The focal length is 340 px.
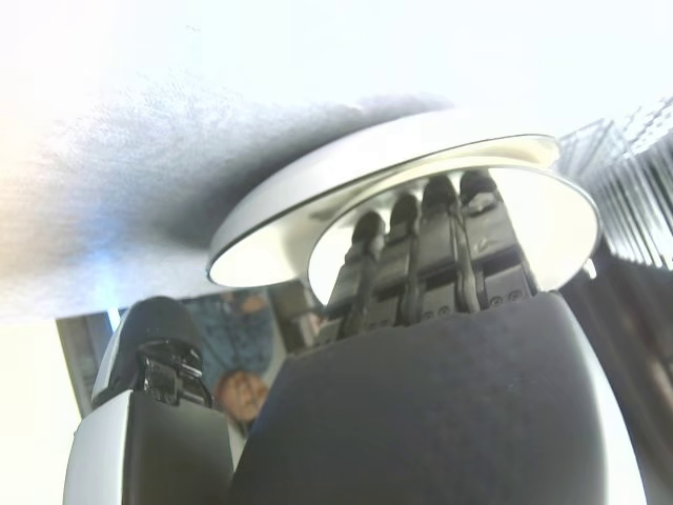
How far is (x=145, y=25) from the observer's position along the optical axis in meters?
0.067

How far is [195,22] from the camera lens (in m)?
0.071

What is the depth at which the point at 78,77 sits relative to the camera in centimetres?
7.3

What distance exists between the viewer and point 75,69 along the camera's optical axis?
0.232ft

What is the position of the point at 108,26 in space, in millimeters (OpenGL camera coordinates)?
(-48, 46, -65)

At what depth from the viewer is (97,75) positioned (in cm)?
7.4

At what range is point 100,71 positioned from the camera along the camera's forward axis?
7.3 centimetres

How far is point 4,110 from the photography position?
73 millimetres

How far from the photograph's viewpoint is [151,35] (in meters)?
0.070

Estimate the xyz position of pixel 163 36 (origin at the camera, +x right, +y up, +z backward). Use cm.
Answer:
(-4.1, 4.8, -7.1)

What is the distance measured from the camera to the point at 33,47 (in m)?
0.063
